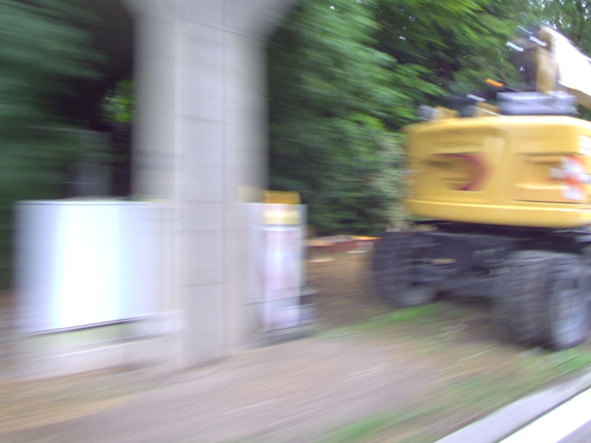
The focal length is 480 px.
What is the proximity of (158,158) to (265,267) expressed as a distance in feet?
5.63

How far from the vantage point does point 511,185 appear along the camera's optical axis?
17.3 ft

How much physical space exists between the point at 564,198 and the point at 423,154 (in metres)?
1.81

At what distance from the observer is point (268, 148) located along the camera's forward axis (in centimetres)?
781

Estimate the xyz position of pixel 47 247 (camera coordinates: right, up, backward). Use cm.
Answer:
(-207, -20, -427)

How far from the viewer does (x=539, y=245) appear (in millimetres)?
6070

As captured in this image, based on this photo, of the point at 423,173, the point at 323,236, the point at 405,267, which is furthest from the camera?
the point at 323,236

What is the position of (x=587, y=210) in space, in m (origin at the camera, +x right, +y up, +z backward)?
(3.33, 0.12, -5.20)

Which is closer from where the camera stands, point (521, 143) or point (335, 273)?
point (521, 143)

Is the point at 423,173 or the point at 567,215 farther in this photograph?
the point at 423,173

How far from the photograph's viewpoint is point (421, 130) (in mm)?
6203

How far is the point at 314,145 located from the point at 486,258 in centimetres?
379

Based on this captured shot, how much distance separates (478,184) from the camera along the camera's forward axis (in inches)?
217

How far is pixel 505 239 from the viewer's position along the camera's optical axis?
549 centimetres

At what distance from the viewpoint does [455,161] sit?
225 inches

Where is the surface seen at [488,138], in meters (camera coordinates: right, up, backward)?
(2.26, 0.93, -5.41)

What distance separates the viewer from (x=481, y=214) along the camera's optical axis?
5.48 m

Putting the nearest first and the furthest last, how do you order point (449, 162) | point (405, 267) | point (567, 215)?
point (567, 215) < point (449, 162) < point (405, 267)

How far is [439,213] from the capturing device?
593cm

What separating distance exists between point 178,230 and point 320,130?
483cm

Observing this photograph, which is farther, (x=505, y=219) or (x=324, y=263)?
(x=324, y=263)

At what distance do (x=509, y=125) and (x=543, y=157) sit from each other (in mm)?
515

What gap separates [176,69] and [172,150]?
69 cm
